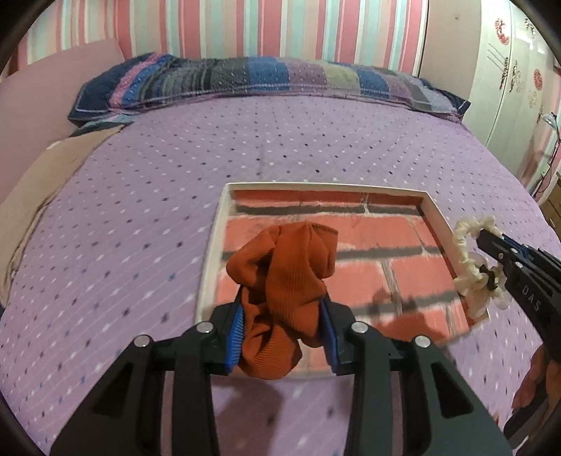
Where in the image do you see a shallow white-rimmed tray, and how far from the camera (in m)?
(210, 259), 0.215 m

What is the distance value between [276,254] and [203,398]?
0.231ft

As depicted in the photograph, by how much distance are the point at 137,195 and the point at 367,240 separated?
0.393 metres

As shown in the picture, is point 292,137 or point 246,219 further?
point 292,137

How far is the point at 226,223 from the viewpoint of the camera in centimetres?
28.9

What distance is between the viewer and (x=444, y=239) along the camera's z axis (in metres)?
0.267

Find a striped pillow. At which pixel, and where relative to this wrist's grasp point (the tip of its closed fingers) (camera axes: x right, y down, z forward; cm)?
(263,81), offset (-7.2, -64.7, 60.4)

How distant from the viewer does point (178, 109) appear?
2.200 feet

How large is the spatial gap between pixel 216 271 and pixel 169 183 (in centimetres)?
22.5

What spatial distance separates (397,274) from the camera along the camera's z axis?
0.793 ft

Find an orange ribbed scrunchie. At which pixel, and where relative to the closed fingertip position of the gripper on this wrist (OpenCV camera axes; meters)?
(284, 283), offset (0.002, -0.011, -0.039)

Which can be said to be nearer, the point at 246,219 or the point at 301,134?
the point at 246,219

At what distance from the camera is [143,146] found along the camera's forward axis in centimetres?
46.1

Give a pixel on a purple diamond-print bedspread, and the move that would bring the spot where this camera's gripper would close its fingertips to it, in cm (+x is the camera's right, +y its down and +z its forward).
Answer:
(140, 218), offset (-22.4, -5.4, 16.3)

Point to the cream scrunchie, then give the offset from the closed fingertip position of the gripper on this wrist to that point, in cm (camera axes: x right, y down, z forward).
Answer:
(465,256), offset (14.7, -1.4, -0.6)

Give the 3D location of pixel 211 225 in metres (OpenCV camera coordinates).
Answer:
(-0.096, -0.006, 0.290)

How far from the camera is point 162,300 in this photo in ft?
0.685

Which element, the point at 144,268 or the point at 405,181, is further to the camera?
the point at 405,181

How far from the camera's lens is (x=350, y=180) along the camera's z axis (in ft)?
1.200

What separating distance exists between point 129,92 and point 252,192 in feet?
3.174

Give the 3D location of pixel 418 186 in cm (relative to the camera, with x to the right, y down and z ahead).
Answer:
(28.7, -9.1, 37.8)

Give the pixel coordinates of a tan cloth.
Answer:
(49,182)

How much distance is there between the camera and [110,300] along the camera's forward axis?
0.643 feet
